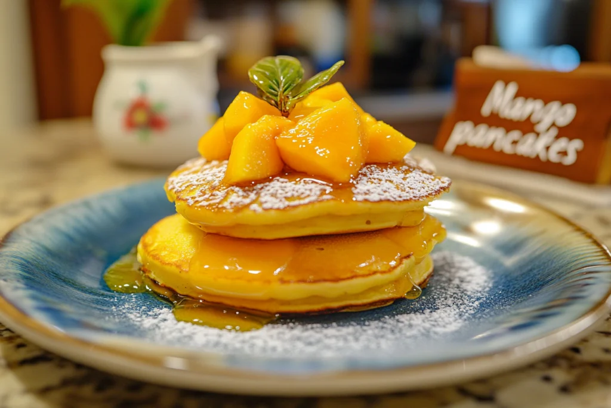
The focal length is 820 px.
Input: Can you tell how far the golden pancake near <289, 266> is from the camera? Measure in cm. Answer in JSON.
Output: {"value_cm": 29.9}
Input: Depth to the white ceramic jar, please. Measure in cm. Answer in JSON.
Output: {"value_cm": 51.5}
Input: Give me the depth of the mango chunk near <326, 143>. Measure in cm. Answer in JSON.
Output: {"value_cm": 29.7}
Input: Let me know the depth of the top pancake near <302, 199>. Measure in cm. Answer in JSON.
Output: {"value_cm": 29.1}
